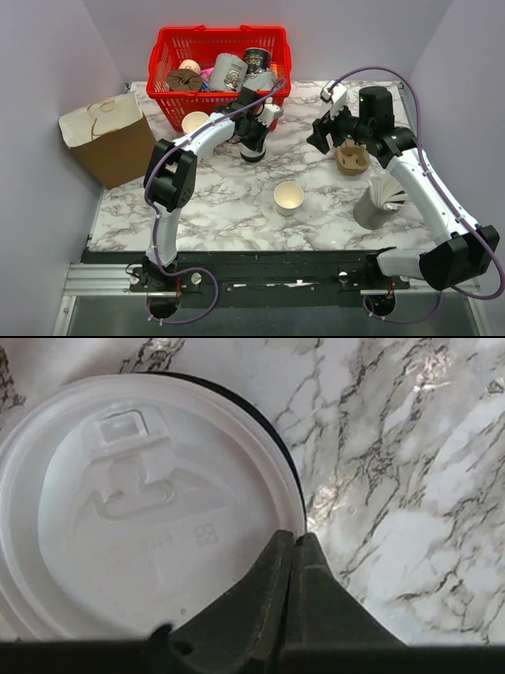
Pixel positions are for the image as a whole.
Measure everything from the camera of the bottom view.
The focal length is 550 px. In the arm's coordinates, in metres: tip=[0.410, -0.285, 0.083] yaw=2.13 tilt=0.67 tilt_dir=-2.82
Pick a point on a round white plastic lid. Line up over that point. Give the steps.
Round white plastic lid: at (126, 505)
Spot straight below the gripper: (287, 524)
Offset right in the image ~ -0.049 m
Offset up in the image ~ 0.004 m
Image right, in the arm's axes = (cos(yaw), sin(yaw)) = (cos(2.13), sin(2.13)) = (-0.531, 0.848)
Image up, in the arm's axes = (-sin(yaw), cos(yaw)) = (-0.848, -0.531)
Move = offset right * image right + offset up * image up = -0.049 * (-0.531, 0.848) + 0.004 * (-0.848, -0.531) = (0.023, -0.044) m
Goal = tip + move = (0.410, -0.285) + (0.023, -0.044) = (0.433, -0.329) m
Distance to move = sqrt(0.023**2 + (-0.044)**2) = 0.050 m
Lined up before moving (within 0.02 m)? 0.050 >= 0.02, so no
